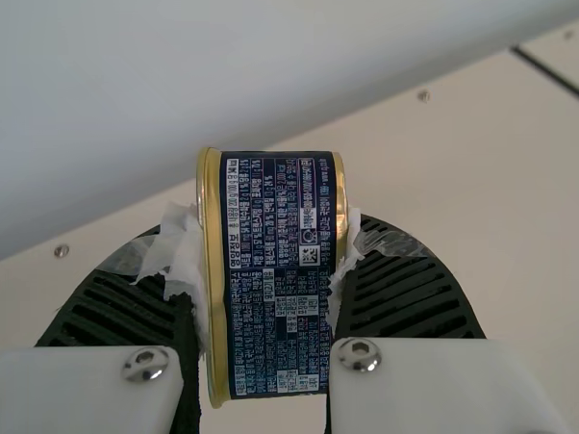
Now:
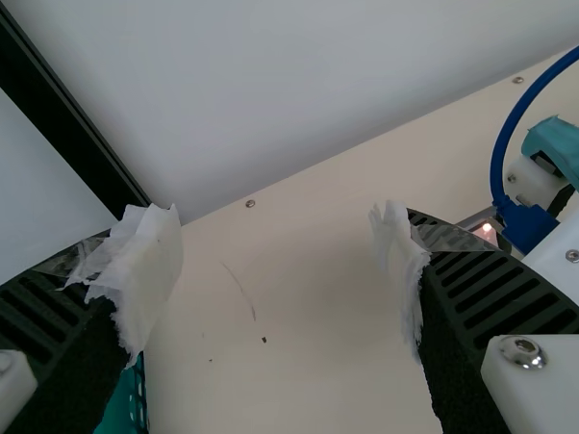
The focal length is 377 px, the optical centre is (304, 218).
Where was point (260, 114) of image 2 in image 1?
[81, 124]
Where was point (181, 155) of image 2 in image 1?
out of view
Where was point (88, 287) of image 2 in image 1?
on the gripper
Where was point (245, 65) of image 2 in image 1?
[43, 54]
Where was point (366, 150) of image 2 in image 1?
hidden
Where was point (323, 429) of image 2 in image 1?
out of view
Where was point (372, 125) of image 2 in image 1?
[253, 140]
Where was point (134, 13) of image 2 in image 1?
out of view
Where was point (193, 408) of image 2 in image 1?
out of view
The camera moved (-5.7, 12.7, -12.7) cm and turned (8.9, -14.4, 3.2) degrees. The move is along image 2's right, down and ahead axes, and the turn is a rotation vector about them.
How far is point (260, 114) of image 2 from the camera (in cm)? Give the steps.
Same point in image 1: (81, 124)
Lens distortion: small
Without the rotation = (81, 124) rotated by (-8.9, 14.4, -3.2) degrees = (195, 200)
Shift in y = 200 − 114 = 86 px
Pixels from centre = 200 − 218 = -18 px
Depth = (focal length × move down − pixels from centre × move ahead) ÷ shift = (377 × 12.7 − (-18) × (-12.7)) ÷ 86 = (4787.9 − 228.6) ÷ 86 = 4559.3 ÷ 86 = 53.0 cm
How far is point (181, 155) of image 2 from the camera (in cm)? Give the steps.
Same point in image 1: out of view, so can't triangulate
Depth ≈ 52.9 cm
